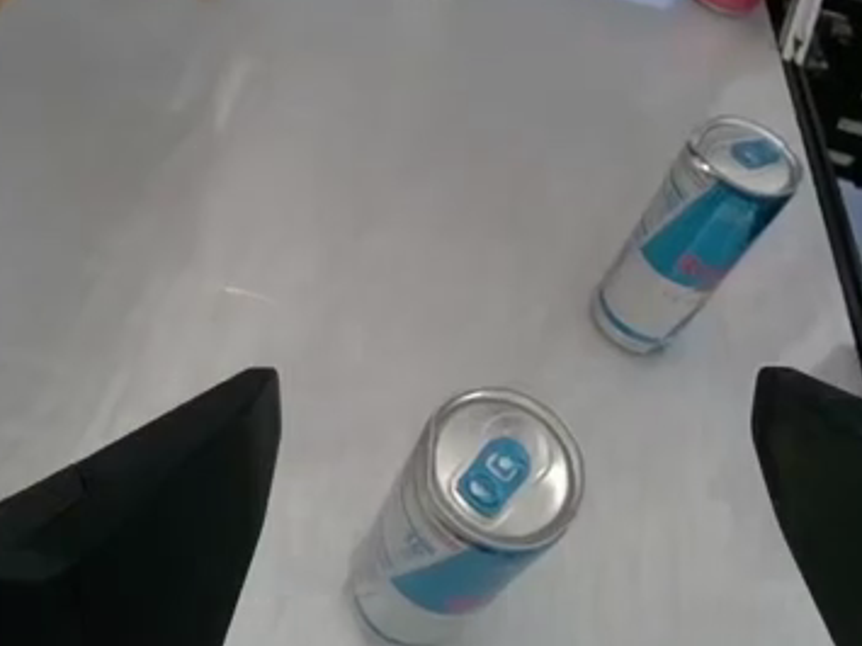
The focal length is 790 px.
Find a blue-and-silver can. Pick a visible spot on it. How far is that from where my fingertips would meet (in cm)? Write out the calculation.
Where the fingertips would meet: pixel (510, 401), depth ≈ 11.0 cm
Blue-and-silver can: pixel (734, 178), depth ≈ 34.2 cm
Ahead = object depth - fingertip depth = 34.2 - 11.0 = 23.2 cm
Right of the fingertips ≈ 12.0 cm
Down from the fingertips ≈ -5.6 cm
Distance = √(ahead² + right² + down²) = √(23.2² + 12.0² + (-5.6)²) = 26.7 cm
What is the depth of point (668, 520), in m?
0.383
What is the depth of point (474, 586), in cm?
24.1
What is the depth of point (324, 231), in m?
0.444
